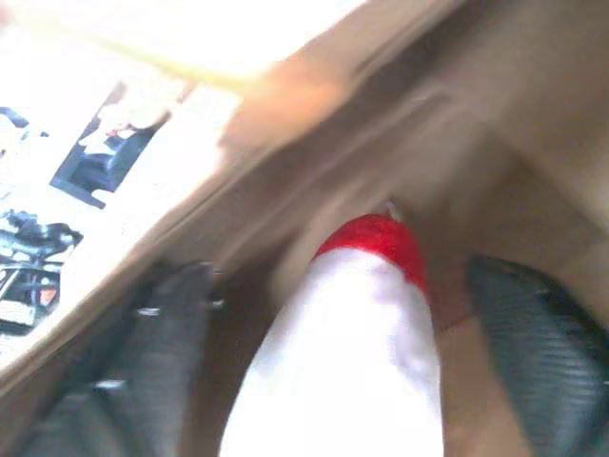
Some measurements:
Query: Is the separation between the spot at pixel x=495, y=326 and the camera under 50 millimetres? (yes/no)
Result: No
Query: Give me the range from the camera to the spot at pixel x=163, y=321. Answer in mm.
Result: 74 millimetres
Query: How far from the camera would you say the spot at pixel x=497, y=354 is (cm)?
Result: 8.5 centimetres
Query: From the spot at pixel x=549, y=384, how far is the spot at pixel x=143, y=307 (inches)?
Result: 3.1 inches
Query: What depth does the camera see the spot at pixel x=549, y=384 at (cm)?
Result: 7.1 centimetres
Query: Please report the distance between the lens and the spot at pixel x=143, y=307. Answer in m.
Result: 0.073 metres
